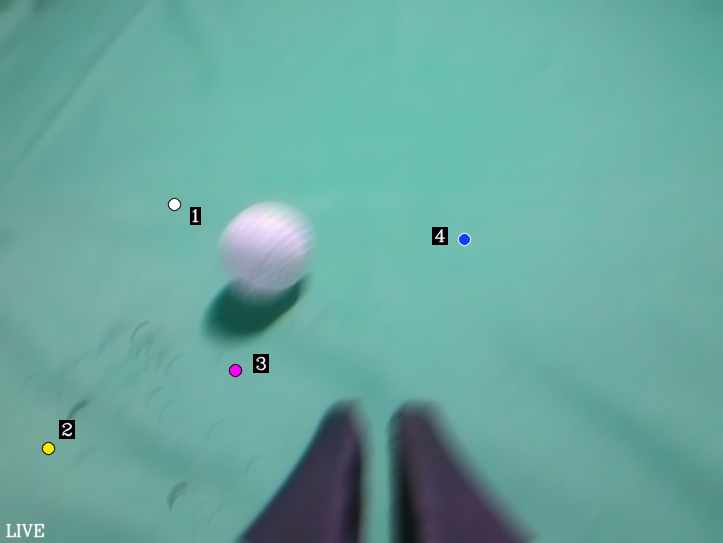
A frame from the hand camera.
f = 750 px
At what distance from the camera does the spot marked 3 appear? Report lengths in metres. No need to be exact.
0.32 metres
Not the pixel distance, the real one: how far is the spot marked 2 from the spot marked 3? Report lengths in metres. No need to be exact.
0.08 metres
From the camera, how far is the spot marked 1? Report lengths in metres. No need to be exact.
0.43 metres
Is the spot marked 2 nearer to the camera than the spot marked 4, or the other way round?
The spot marked 2
